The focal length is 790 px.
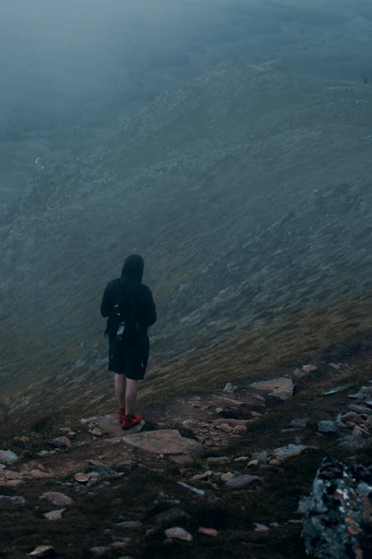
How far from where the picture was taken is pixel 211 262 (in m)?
60.2

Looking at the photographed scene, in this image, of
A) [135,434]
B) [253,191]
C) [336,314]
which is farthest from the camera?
[253,191]

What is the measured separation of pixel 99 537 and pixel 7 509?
195 cm

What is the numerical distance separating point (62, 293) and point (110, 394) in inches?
1701

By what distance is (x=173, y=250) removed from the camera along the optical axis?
69986mm

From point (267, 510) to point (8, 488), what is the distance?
4563 mm

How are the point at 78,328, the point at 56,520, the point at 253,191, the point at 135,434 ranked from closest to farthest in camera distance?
1. the point at 56,520
2. the point at 135,434
3. the point at 78,328
4. the point at 253,191

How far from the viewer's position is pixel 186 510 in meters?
11.6

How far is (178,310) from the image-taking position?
175 ft

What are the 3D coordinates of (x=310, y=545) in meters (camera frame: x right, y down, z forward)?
(1.52, 3.25, 9.89)

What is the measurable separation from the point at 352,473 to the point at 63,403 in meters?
27.0

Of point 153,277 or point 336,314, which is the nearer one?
point 336,314

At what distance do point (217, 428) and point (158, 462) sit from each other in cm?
265

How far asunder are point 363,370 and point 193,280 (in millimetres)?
38662

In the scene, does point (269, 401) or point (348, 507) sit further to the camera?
point (269, 401)

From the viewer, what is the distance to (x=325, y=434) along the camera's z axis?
15547 mm

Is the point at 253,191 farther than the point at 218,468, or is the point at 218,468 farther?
the point at 253,191

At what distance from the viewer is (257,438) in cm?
1601

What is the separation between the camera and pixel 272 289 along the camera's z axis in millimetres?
46404

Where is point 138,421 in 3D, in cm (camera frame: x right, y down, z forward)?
(-106, 315, 1758)

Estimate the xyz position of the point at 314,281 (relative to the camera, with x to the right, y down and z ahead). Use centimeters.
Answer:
(693, 11, 4326)

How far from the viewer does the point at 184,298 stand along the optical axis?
55.2 meters

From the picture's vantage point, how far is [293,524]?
36.3ft
